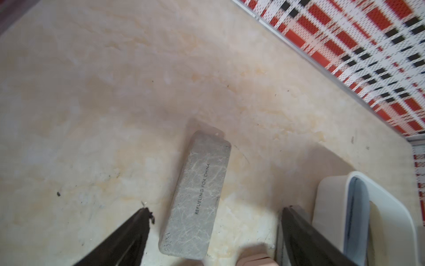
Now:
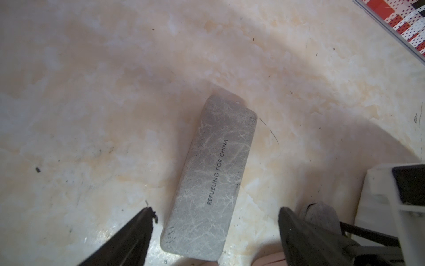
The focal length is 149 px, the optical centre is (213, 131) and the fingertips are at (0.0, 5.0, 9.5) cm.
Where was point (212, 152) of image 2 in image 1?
[198, 173]
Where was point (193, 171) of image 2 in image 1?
[184, 188]
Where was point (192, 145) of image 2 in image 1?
[183, 168]
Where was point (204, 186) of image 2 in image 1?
[193, 200]
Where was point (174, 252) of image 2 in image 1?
[170, 253]
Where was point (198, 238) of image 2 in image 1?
[188, 241]
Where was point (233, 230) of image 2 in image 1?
[215, 237]
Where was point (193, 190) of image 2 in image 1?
[184, 203]
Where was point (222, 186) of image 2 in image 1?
[206, 199]
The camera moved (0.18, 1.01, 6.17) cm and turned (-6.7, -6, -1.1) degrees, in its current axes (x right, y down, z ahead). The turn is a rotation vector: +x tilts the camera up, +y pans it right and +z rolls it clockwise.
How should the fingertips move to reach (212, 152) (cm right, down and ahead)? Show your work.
Same point in image 1: (198, 173)
Lens distortion: small
Without the rotation = (198, 173) rotated by (6.7, 6, 1.1) degrees = (213, 154)
Disparity in y = 154 - 152 = 2 px, too small to triangulate
Estimated depth ≈ 16.1 cm
Right of the camera ≈ -0.1 cm
Down from the camera ≈ 2.1 cm
From the fingertips = (right, down, depth) - fingertips = (-0.1, 2.1, 16.1) - (0.0, 5.0, 9.5) = (-0.1, -2.9, 6.6) cm
Between the fingers? no
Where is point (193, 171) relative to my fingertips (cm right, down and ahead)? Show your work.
Same point in image 1: (184, 188)
Lens distortion: small
Without the rotation = (184, 188) rotated by (6.7, 6, 1.1) degrees = (200, 168)
Disparity in x = 200 - 193 = 7 px, too small to triangulate
Estimated depth ≈ 15.3 cm
Right of the camera ≈ -2.1 cm
Down from the camera ≈ 3.8 cm
From the fingertips = (right, down, depth) - fingertips = (-2.1, 3.8, 15.3) - (0.0, 5.0, 9.5) = (-2.1, -1.2, 5.8) cm
Between the fingers? no
